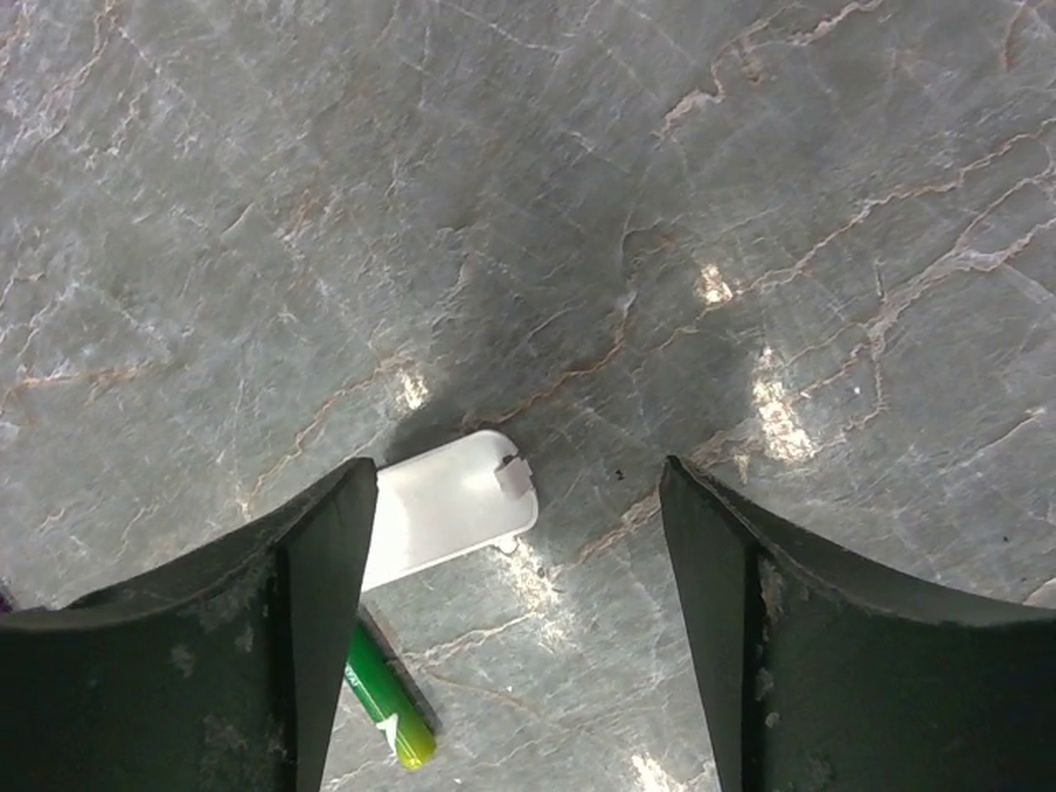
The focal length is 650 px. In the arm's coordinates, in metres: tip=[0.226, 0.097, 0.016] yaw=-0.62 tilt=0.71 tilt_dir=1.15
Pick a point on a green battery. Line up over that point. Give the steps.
Green battery: pixel (372, 680)
Spot straight below the gripper: (521, 465)
Gap right in the image ≈ -0.039 m
Gap up in the image ≈ -0.059 m
Image right, in the arm's axes = (cos(yaw), sin(yaw)) = (cos(-0.62), sin(-0.62)) = (0.814, -0.581)
Image up, in the arm's axes = (-sin(yaw), cos(yaw)) = (0.581, 0.814)
Move = gap right * image right + gap up * image up = -0.039 * (0.814, -0.581) + (-0.059) * (0.581, 0.814) = (-0.066, -0.025) m
New position = tip + move = (0.226, 0.097) + (-0.066, -0.025) = (0.160, 0.072) m
Length of the move = sqrt((-0.066)^2 + (-0.025)^2) = 0.071 m
Lined up to begin with (within 0.02 m)? 0.071 >= 0.02, so no
